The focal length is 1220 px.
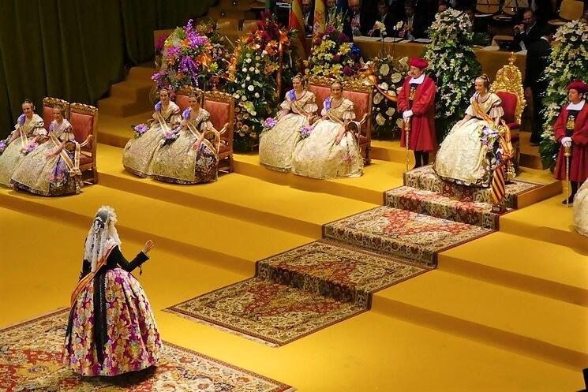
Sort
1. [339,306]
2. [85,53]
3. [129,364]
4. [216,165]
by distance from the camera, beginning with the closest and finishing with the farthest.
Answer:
[129,364]
[339,306]
[216,165]
[85,53]

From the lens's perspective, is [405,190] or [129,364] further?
[405,190]

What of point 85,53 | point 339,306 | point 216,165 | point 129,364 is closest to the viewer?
point 129,364

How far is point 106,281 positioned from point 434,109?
4.70 meters

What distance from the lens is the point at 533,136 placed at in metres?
11.9

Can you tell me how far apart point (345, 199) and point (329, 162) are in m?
0.38

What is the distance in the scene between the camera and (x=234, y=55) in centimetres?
1288

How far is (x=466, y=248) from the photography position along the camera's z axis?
9.96m

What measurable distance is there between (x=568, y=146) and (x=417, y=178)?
1522 millimetres

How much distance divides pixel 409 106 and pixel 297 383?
13.6 feet

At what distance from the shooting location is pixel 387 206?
11.2 m

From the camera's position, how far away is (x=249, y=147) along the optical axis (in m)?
12.7

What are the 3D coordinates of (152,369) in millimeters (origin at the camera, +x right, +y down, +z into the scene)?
(-967, 1189, 8359)

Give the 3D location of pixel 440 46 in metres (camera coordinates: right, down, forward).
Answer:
(1.42, -1.45, 11.79)

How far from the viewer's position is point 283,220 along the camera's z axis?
1091 centimetres

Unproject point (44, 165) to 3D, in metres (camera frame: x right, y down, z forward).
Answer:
(-2.46, -0.30, 12.05)

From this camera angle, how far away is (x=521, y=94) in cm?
1122

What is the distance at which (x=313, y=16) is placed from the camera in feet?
44.8

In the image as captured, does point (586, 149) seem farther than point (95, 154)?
No

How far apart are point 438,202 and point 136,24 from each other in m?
5.92

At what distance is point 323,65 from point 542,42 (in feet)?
7.70

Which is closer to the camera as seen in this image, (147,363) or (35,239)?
(147,363)

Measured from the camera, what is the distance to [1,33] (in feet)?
45.0
